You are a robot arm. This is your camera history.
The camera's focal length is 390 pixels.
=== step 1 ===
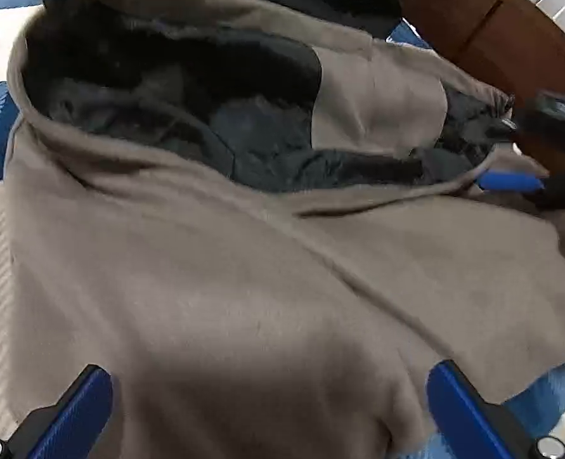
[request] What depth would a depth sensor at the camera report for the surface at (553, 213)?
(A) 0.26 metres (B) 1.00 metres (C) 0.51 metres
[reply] A
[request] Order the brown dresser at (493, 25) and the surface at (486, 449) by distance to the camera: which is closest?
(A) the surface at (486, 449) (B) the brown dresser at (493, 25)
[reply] A
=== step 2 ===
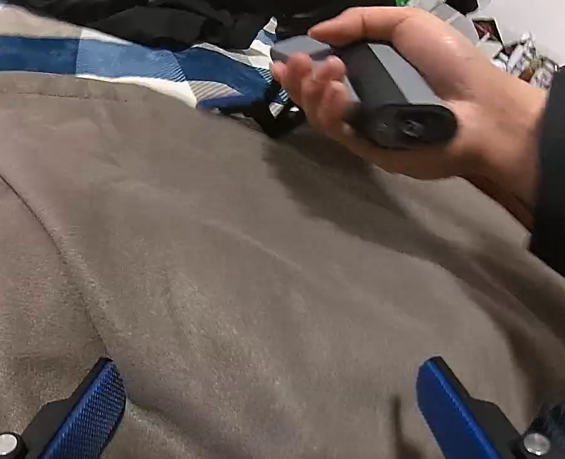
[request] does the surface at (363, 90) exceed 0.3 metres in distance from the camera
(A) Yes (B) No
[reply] B
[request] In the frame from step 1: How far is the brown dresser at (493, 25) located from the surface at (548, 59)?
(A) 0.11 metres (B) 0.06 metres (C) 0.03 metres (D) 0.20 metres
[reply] D
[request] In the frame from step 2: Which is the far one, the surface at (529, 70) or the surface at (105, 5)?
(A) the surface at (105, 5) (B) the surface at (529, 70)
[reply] B
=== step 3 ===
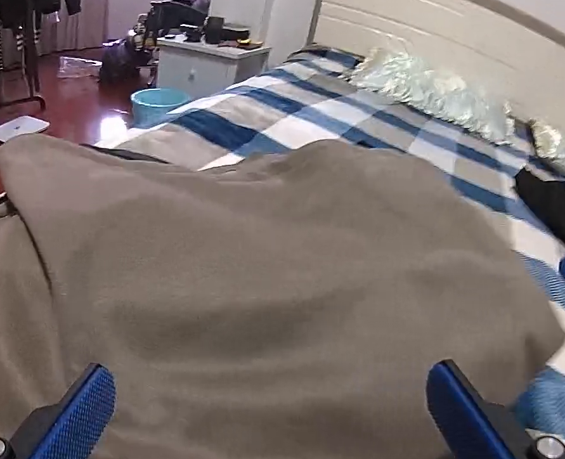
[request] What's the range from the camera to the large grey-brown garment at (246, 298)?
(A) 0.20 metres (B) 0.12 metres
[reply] A
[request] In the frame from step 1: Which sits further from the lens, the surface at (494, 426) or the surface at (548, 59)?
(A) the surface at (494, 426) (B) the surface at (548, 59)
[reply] B
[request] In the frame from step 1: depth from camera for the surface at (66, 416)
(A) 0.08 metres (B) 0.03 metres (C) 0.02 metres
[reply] A
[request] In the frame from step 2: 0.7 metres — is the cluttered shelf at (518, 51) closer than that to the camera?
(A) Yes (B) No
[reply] B
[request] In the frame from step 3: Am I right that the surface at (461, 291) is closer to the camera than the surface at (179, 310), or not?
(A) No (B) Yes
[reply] A
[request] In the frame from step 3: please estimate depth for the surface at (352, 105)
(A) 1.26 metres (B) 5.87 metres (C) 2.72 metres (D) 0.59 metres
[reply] A
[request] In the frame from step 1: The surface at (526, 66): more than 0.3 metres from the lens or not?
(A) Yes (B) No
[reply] A
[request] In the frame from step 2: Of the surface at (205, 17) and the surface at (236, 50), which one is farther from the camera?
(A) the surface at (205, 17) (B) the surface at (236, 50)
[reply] B
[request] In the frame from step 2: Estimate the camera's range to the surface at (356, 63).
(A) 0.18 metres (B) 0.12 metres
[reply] A
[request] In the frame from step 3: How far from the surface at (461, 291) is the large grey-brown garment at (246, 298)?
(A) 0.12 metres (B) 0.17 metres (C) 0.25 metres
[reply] B
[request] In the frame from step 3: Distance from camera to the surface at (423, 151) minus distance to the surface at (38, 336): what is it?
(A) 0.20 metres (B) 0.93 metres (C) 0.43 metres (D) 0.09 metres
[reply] B
